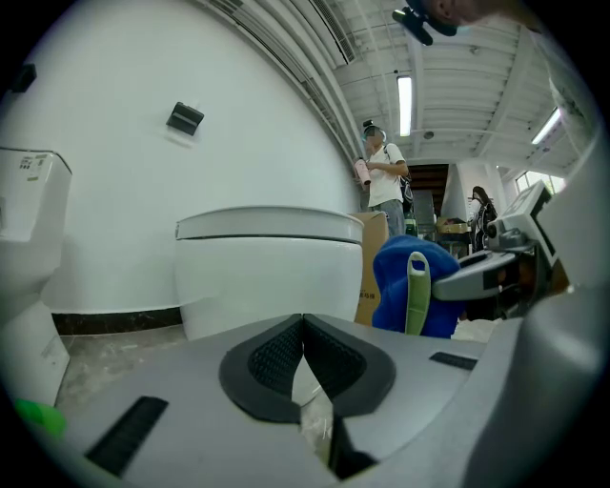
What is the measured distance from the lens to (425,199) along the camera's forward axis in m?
2.651

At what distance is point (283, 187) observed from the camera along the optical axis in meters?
1.215

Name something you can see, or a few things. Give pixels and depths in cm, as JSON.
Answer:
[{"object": "blue cloth", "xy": [395, 285], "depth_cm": 15.6}, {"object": "person", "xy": [387, 181], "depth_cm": 104.0}]

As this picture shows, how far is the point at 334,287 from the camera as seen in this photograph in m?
0.211

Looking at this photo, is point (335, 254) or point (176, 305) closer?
point (335, 254)

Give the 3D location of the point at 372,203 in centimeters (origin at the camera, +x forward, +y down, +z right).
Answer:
(112.9, -36.0, 58.5)

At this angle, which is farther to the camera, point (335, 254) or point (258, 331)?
point (335, 254)

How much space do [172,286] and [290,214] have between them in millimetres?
727

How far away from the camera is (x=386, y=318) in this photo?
6.24 inches

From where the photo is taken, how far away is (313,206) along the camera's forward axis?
167.3 cm

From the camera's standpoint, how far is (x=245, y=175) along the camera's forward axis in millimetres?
875

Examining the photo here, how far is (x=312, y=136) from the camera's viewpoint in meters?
1.650

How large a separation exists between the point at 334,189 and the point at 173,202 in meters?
2.202

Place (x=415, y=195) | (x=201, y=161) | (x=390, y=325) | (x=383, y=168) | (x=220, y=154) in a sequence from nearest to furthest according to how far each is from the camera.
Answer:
(x=390, y=325)
(x=201, y=161)
(x=220, y=154)
(x=383, y=168)
(x=415, y=195)

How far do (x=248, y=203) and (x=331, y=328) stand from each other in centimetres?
97.3

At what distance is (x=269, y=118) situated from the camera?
1002mm

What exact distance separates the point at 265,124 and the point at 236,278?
1.333 meters

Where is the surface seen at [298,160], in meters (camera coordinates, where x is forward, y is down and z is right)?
(1.398, -0.906, -0.048)
